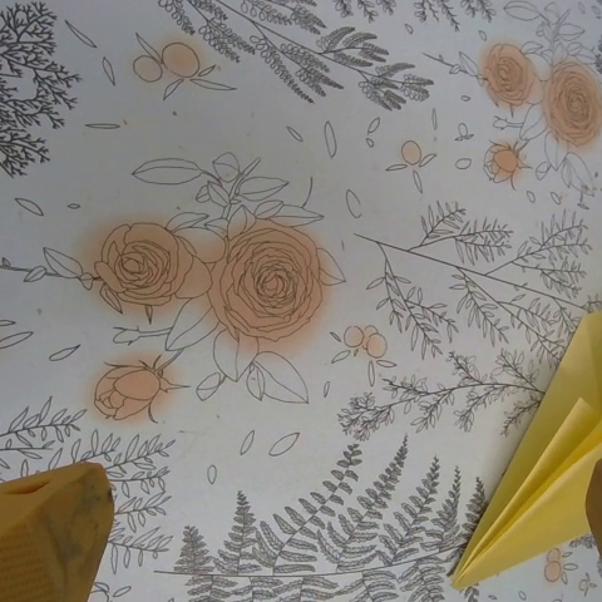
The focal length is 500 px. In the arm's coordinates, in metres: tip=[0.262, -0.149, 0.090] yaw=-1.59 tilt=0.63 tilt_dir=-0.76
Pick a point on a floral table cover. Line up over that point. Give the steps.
Floral table cover: pixel (281, 251)
Spot straight below the gripper: (240, 406)
Error right in the image ≈ 0.015 m
Error up in the image ≈ 0.054 m
Image right, in the arm's axes = (cos(yaw), sin(yaw)) = (cos(-1.59), sin(-1.59)) = (-0.019, -1.000)
Image up, in the arm's axes = (-sin(yaw), cos(yaw)) = (1.000, -0.019)
Move = error right * image right + error up * image up = 0.015 * (-0.019, -1.000) + 0.054 * (1.000, -0.019) = (0.054, -0.016) m
Goal = tip + move = (0.262, -0.149) + (0.054, -0.016) = (0.316, -0.165) m
Distance to move = sqrt(0.054^2 + (-0.016)^2) = 0.056 m
Already lined up (within 0.02 m)? 0.056 >= 0.02, so no
